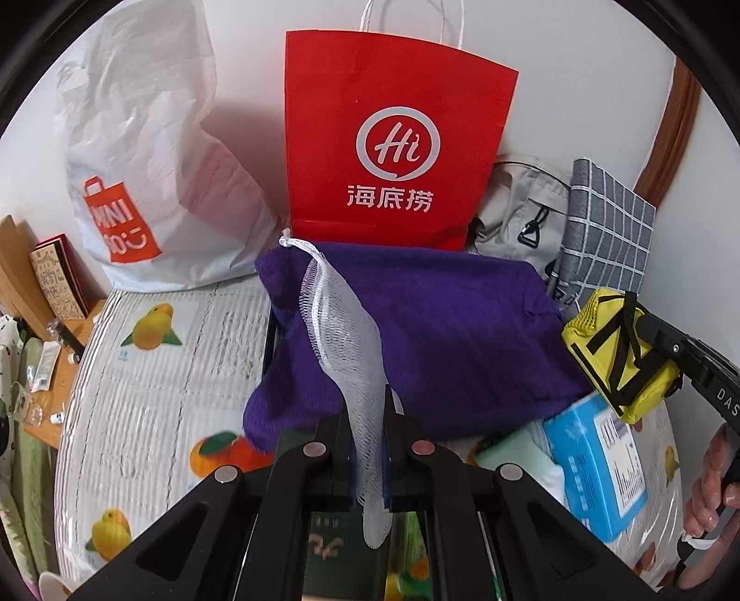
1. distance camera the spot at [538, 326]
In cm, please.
~31.1 cm
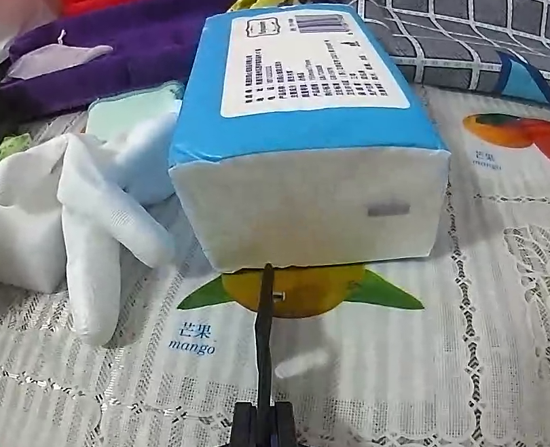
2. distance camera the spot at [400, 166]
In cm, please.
~12.7 cm
